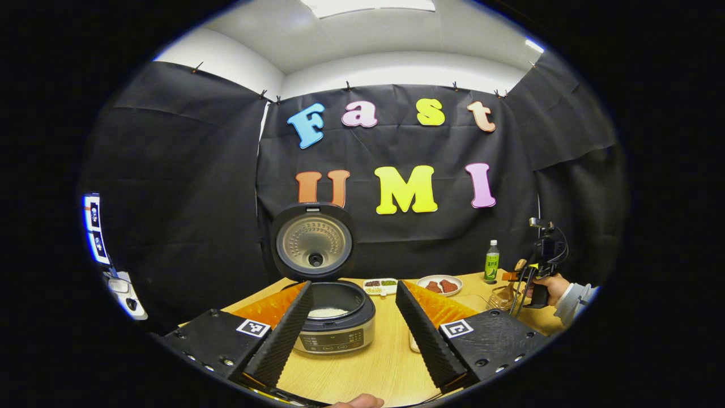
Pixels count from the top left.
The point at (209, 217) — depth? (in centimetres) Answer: 65.4 cm or so.
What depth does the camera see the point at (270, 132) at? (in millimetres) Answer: Approximately 991 mm.
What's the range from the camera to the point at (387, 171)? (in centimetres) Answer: Roughly 91.9 cm from the viewpoint.
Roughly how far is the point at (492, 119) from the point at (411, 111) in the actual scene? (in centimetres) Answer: Looks like 55.3 cm.
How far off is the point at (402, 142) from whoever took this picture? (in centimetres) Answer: Its depth is about 90.7 cm.
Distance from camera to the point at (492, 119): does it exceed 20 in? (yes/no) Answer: Yes.
